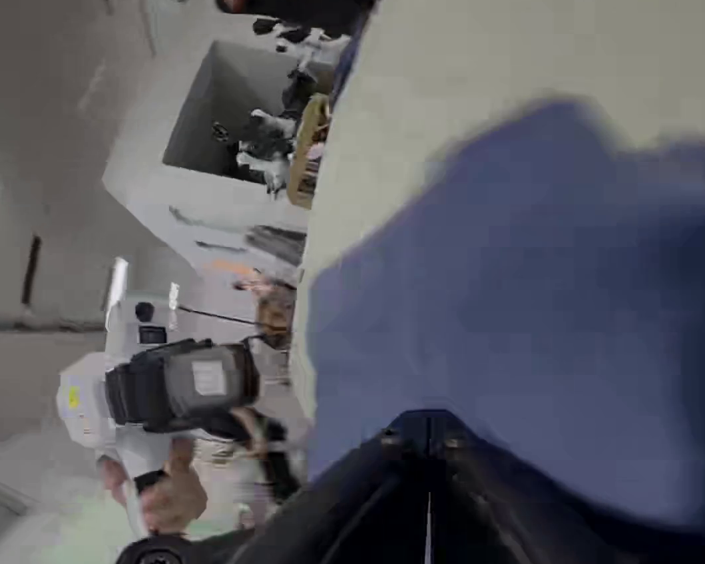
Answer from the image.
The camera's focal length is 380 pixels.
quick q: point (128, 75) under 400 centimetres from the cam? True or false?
false
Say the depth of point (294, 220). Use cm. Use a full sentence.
Measured from the camera, point (294, 220) is 453.7 centimetres away.
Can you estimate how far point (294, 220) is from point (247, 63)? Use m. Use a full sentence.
The direct distance between point (247, 63) and point (294, 220) works out to 2.513 metres.
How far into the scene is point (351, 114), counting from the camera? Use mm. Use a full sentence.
The range from the camera to point (351, 114) is 760 millimetres.
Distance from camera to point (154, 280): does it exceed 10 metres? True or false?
false
